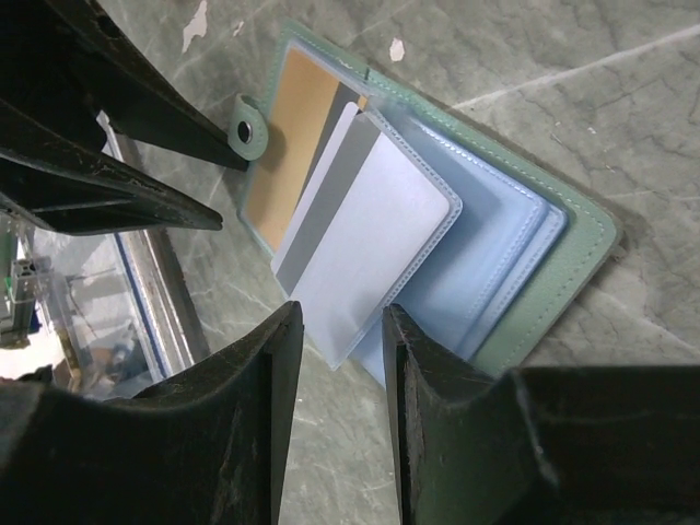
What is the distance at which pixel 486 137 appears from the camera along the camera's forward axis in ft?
0.434

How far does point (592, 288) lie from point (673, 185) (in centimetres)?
3.3

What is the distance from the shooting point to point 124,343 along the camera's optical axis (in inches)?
17.17

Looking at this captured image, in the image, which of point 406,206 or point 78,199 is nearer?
point 406,206

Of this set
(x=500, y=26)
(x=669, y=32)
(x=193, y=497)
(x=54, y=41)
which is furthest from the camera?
(x=54, y=41)

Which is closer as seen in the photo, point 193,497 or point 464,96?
point 193,497

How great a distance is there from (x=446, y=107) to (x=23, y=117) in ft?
0.494

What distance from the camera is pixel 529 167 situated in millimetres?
126

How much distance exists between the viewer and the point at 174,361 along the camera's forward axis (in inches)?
13.47

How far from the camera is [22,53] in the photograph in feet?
0.563

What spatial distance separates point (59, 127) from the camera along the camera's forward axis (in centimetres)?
19.7

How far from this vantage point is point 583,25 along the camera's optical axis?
0.363 feet

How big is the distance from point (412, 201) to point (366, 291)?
0.038 m

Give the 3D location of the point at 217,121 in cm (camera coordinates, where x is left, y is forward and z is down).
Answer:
(8.0, 24.2, -7.7)

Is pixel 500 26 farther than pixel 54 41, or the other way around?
pixel 54 41

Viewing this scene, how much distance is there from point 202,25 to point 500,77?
7.27 inches

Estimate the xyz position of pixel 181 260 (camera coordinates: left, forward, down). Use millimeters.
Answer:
(126, 304, 1)

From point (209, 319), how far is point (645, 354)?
248 mm

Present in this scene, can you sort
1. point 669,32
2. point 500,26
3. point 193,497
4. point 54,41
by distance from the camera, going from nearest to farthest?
1. point 193,497
2. point 669,32
3. point 500,26
4. point 54,41

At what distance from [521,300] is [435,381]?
0.069 metres

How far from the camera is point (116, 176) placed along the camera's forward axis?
0.176 m

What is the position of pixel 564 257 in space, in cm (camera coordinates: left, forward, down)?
(-5.9, 12.3, -0.1)

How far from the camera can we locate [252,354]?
0.095 metres
